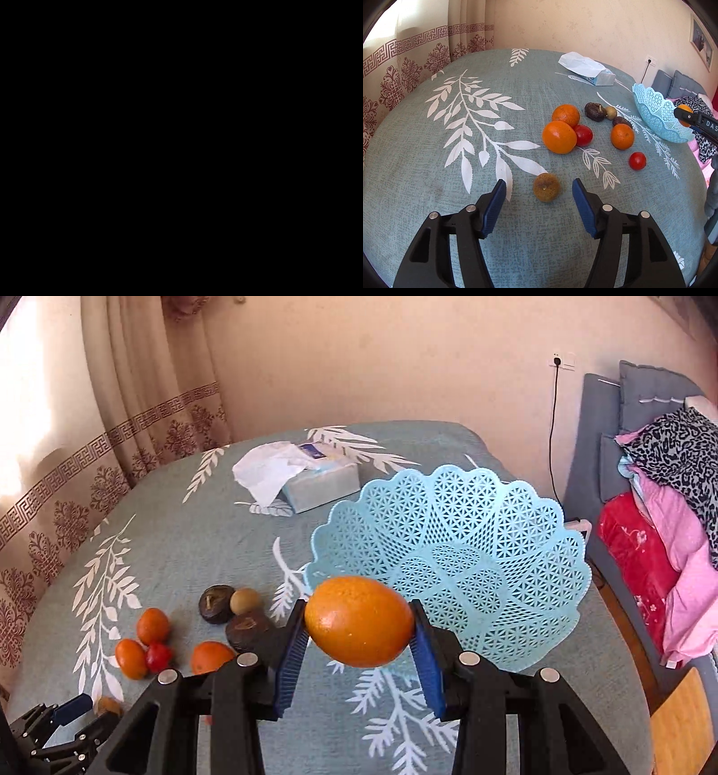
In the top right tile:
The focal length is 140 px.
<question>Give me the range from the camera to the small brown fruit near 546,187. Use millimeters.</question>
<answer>About 116 mm from the camera.</answer>
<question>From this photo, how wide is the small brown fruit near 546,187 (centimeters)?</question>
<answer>That'd be about 2.6 cm.</answer>
